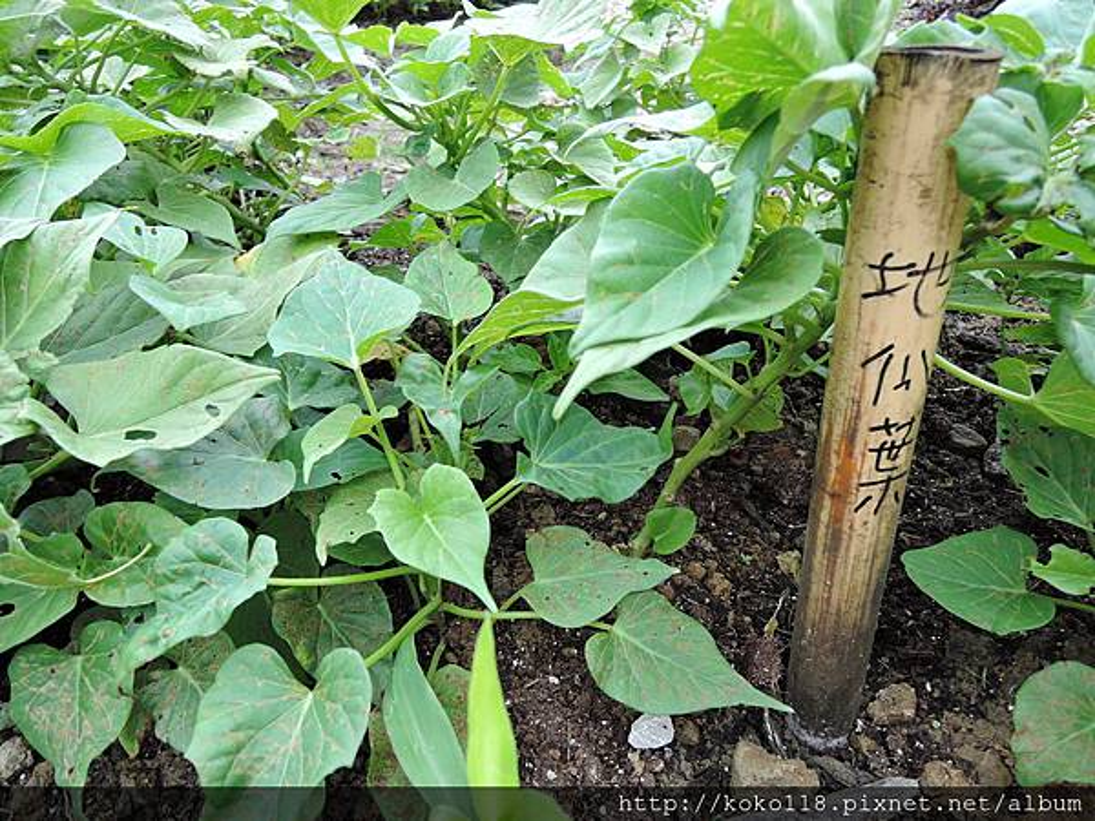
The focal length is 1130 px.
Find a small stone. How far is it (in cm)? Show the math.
Position in the image: (769, 769)
Opposite edges: (732, 761), (820, 779)
Apparent size = √((820 − 732)² + (779 − 761)²) = 90 px
Actual size ≈ 4.5 cm
Depth = focal length × actual size ÷ apparent size = 1130 × 4.5 ÷ 90 = 56.5 cm
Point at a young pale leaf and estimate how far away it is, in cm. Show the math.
Position in the image: (145, 400)
Opposite edges: (31, 420), (278, 376)
Apparent size = √((278 − 31)² + (420 − 376)²) = 251 px
Actual size ≈ 12.4 cm
Depth = focal length × actual size ÷ apparent size = 1130 × 12.4 ÷ 251 = 55.8 cm
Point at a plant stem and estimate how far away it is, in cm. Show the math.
Position in the image: (342, 579)
Opposite edges: (267, 584), (418, 571)
Apparent size = √((418 − 267)² + (584 − 571)²) = 152 px
Actual size ≈ 7.5 cm
Depth = focal length × actual size ÷ apparent size = 1130 × 7.5 ÷ 152 = 55.8 cm
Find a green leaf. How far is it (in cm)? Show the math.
Position in the image: (727, 312)
Opposite edges: (555, 407), (823, 250)
Apparent size = √((823 − 555)² + (407 − 250)²) = 311 px
Actual size ≈ 12.6 cm
Depth = focal length × actual size ÷ apparent size = 1130 × 12.6 ÷ 311 = 45.8 cm
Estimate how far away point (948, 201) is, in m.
0.448
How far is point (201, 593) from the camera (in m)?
0.513
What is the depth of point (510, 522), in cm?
69.7
